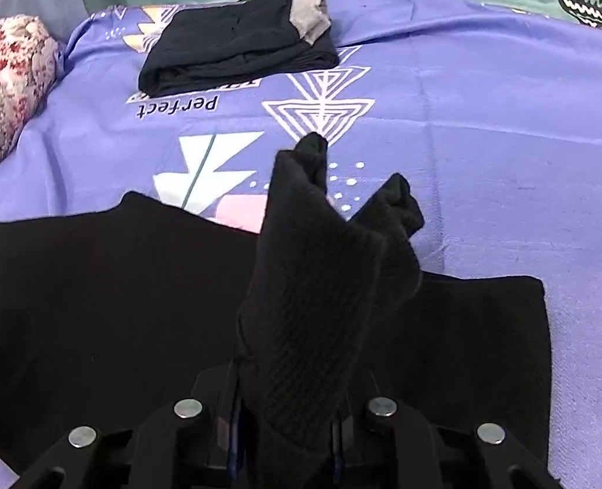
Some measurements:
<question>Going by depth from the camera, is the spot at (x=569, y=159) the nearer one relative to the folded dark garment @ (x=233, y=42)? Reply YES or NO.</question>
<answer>YES</answer>
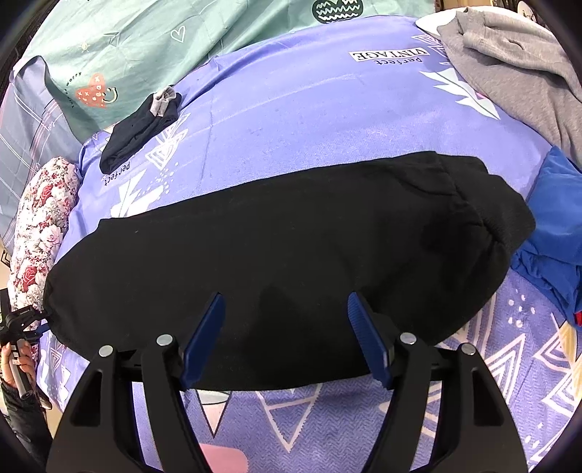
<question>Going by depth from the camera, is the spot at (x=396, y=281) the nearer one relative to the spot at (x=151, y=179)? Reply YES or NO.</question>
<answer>YES</answer>
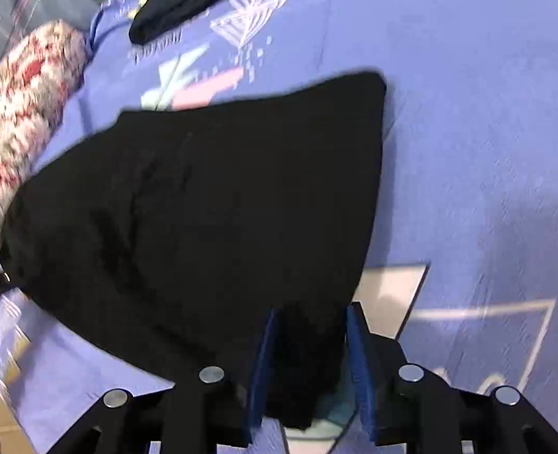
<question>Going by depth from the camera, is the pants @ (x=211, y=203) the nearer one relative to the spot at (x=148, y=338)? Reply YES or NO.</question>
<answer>NO</answer>
